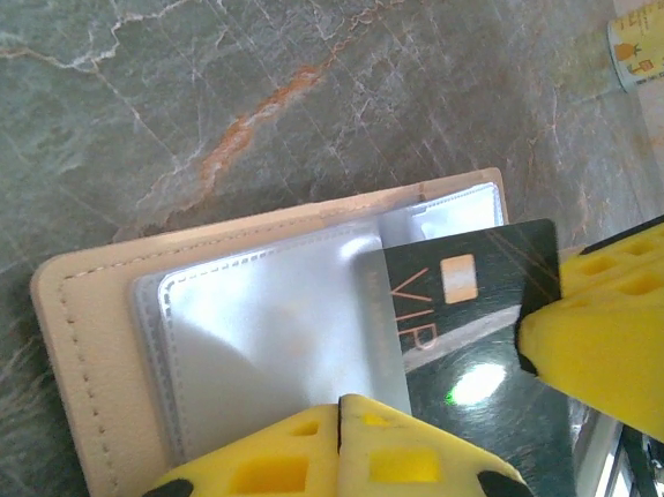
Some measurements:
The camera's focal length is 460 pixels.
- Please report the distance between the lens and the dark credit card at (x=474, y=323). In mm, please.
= 109
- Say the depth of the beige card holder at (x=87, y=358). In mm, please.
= 71
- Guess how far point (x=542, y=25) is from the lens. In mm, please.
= 290
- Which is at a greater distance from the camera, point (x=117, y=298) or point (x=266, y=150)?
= point (x=266, y=150)
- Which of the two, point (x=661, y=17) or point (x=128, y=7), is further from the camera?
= point (x=661, y=17)
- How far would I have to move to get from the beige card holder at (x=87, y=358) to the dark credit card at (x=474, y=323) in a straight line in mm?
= 82
